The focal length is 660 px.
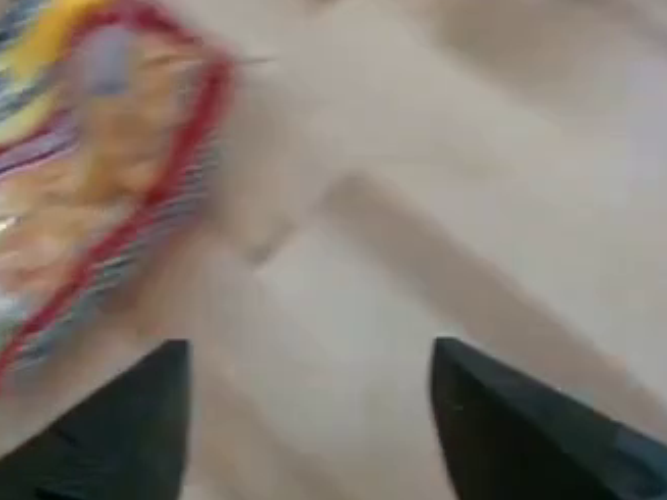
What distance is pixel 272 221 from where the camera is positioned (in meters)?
0.21

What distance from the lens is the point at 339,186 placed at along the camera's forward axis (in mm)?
208

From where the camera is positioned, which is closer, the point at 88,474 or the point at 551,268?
the point at 88,474

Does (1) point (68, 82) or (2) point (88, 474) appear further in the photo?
(1) point (68, 82)

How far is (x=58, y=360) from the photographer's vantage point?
8.41 inches

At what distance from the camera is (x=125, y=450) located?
68 mm

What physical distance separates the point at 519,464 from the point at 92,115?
160 mm

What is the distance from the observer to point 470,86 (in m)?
0.21

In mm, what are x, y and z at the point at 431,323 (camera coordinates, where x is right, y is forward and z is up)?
(27, 192, -21)

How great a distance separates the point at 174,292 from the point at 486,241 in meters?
0.10

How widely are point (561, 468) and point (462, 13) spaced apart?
0.17 meters

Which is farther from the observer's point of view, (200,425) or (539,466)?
(200,425)

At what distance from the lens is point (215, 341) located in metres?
0.20

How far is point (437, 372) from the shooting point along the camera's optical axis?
4.20 inches

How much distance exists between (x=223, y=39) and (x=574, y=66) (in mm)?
112

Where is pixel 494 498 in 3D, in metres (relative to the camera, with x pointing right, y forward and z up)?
(0.020, 0.087, -0.032)

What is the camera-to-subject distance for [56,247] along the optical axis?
18.8 centimetres

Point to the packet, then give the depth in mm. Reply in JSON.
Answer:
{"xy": [23, 184], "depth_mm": 192}
